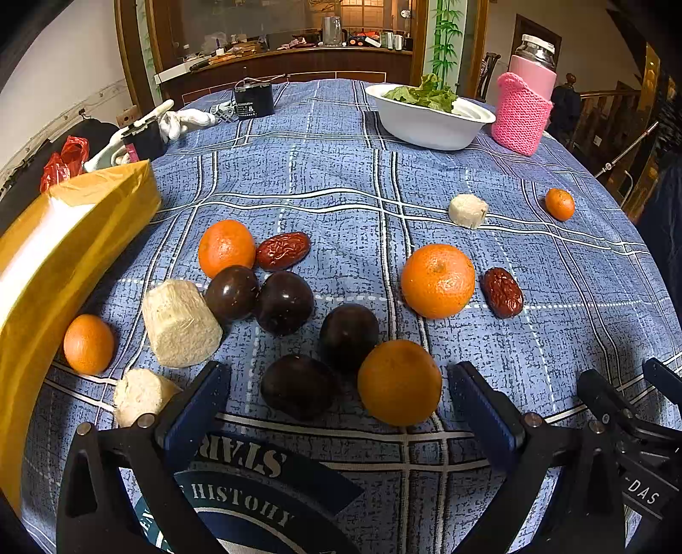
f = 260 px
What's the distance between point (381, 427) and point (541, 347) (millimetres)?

That's roughly 102 millimetres.

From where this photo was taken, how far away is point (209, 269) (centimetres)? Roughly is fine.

Approximately 12 centimetres.

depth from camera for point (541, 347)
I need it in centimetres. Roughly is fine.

Looks like 11 centimetres.

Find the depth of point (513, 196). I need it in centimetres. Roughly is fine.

20 centimetres from the camera.

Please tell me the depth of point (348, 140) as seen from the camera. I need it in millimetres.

About 254 millimetres.

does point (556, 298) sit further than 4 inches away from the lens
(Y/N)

Y

